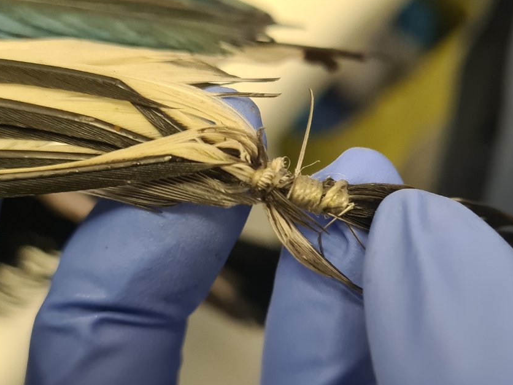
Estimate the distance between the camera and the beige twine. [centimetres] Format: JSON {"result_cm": 9}
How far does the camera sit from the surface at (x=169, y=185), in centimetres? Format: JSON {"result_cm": 10}
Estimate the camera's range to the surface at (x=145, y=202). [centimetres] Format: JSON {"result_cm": 10}
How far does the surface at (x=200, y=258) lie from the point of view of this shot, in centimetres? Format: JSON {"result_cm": 10}
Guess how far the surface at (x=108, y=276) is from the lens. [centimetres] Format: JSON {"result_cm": 10}
